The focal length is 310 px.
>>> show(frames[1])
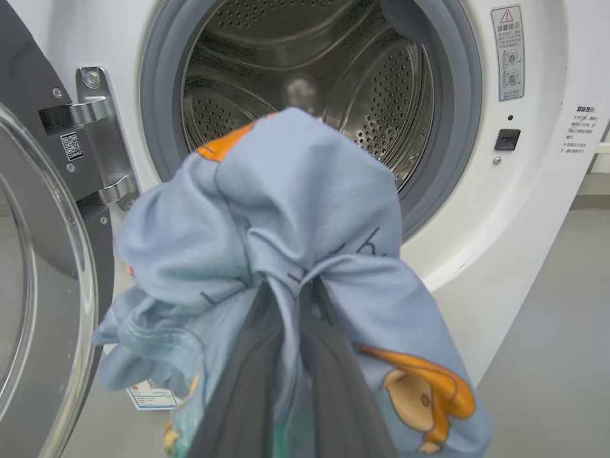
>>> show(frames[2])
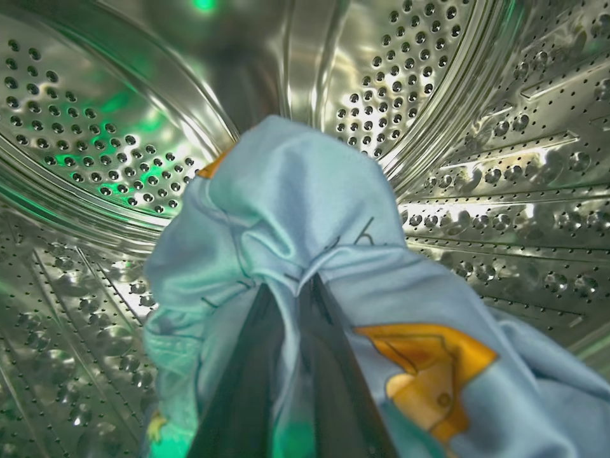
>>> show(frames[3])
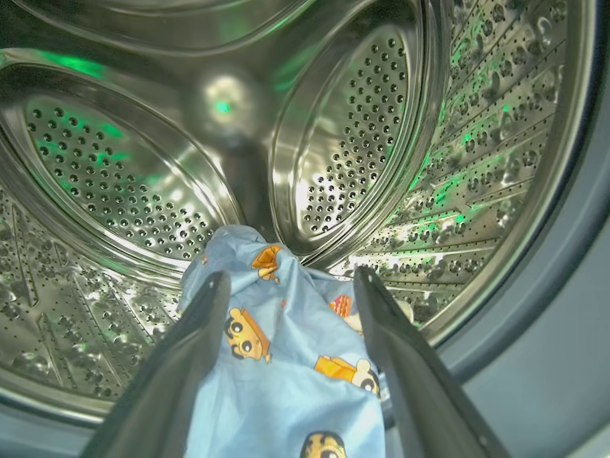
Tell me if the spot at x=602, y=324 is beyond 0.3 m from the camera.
No
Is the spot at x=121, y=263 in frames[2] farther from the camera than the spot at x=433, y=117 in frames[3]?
No
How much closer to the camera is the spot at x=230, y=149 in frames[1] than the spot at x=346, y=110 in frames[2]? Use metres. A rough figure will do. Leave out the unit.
0.24
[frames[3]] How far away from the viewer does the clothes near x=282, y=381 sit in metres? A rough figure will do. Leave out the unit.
0.19
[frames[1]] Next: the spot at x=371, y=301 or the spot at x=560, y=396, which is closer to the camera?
spot at x=371, y=301
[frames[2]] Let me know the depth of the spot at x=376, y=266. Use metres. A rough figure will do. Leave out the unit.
0.10
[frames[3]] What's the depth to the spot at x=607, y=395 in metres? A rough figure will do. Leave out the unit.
0.12
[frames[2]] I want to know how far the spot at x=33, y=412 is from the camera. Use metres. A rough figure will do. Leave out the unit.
0.20
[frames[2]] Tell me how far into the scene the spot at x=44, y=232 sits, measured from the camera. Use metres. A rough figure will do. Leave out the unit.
0.30
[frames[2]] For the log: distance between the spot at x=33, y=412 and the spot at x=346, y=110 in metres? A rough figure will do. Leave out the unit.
0.35
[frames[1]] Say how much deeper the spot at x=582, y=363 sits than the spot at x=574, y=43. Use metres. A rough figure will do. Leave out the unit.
0.35
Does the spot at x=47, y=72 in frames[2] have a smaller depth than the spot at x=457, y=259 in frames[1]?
Yes
